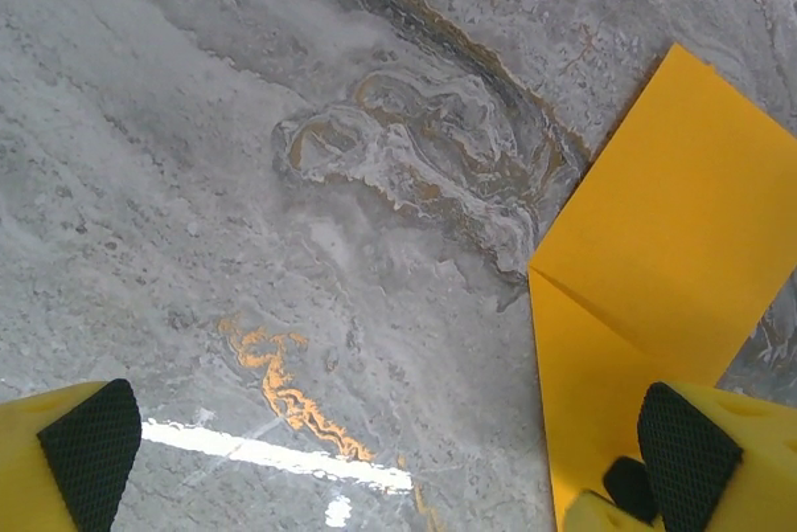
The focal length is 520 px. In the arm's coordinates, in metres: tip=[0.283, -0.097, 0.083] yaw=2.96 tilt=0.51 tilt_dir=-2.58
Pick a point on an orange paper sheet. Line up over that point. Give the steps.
Orange paper sheet: at (662, 261)
Where the gripper would land: (299, 307)
Gap right in the image ≈ 0.149 m
Gap up in the image ≈ 0.002 m
Image right, in the arm's axes = (cos(yaw), sin(yaw)) = (cos(2.96), sin(2.96)) = (-0.984, 0.181)
Image up, in the arm's axes = (-sin(yaw), cos(yaw)) = (-0.181, -0.984)
Move = gap right × image right + gap up × image up = 0.149 × (-0.984, 0.181) + 0.002 × (-0.181, -0.984) = (-0.147, 0.025) m
New position = tip + move = (0.283, -0.097) + (-0.147, 0.025) = (0.136, -0.072) m
Distance to move = √((-0.147)² + 0.025²) = 0.149 m
Already lined up (within 0.02 m)? 0.149 ≥ 0.02, so no
